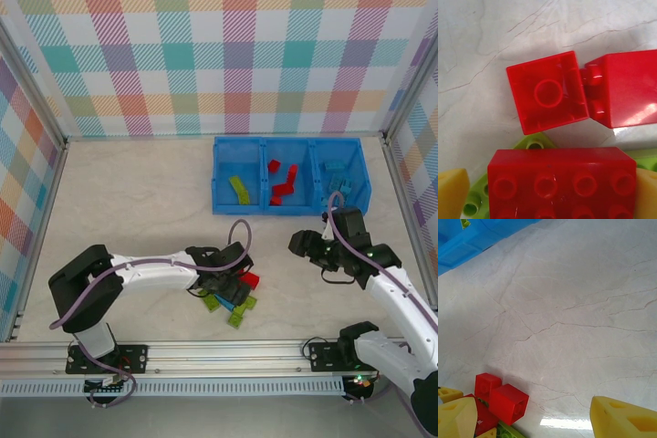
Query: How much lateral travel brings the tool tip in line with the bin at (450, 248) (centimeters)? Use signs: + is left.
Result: 10.5
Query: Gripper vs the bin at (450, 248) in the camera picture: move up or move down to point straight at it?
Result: up
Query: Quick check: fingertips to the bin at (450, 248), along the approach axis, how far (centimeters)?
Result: 19.8
